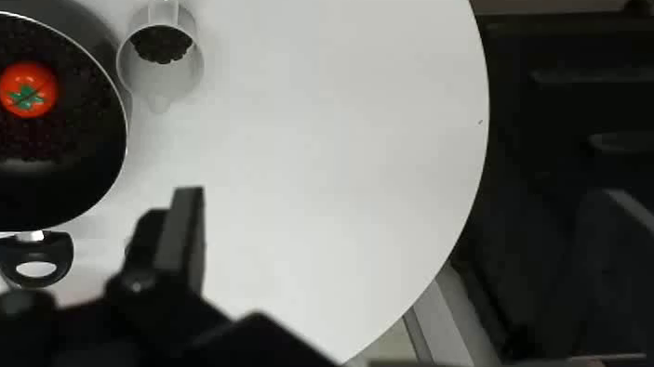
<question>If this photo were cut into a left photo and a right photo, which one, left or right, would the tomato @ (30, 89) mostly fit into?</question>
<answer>left</answer>
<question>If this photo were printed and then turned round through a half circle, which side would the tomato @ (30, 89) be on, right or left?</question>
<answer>right</answer>
